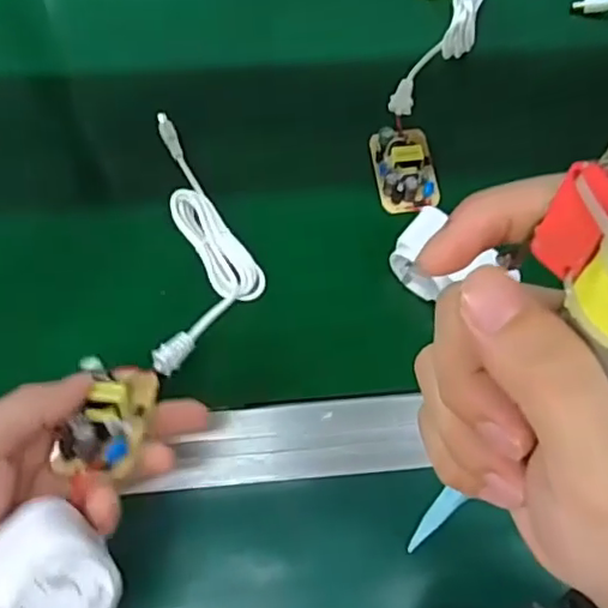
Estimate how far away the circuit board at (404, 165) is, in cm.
43.4
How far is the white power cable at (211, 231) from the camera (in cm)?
39.7
